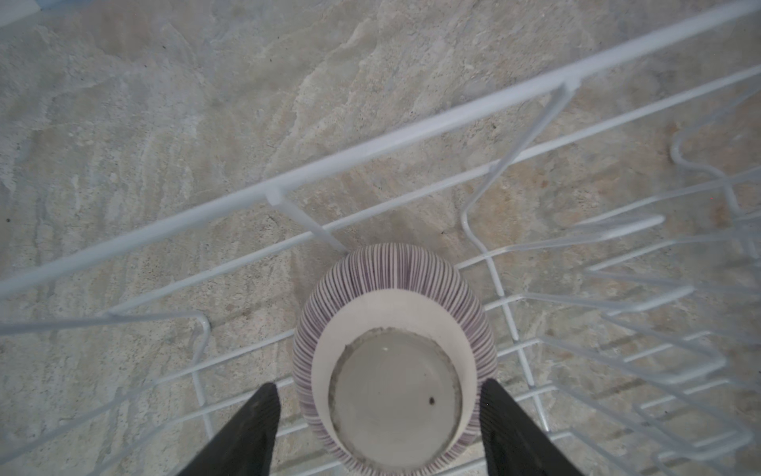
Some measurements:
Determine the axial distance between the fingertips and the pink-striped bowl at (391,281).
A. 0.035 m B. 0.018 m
A
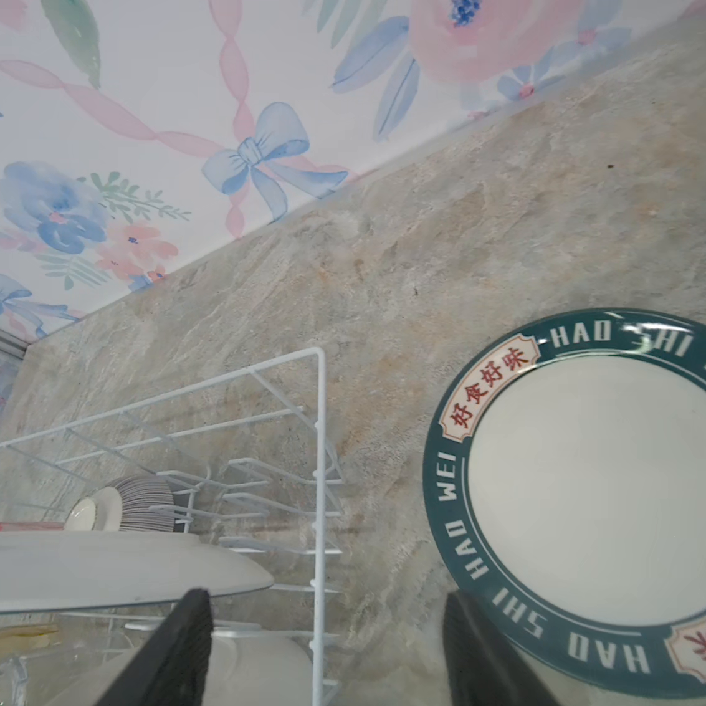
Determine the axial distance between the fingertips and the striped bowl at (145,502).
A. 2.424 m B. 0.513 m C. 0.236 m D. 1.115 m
C
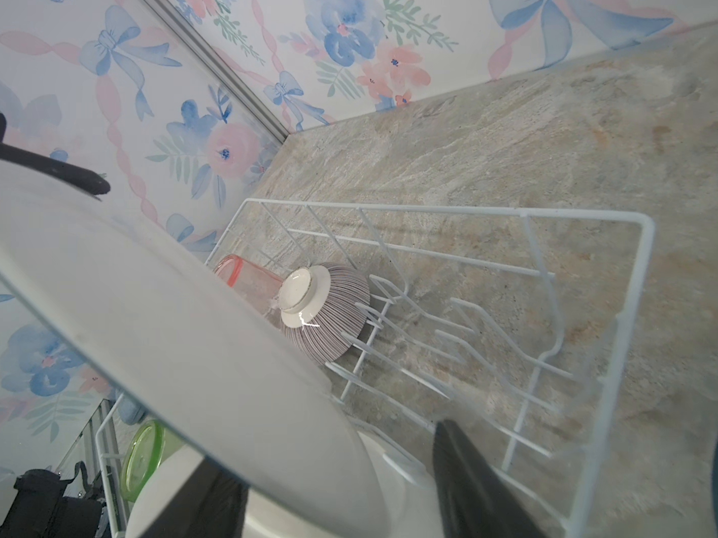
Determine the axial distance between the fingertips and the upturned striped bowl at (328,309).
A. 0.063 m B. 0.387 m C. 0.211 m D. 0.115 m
C
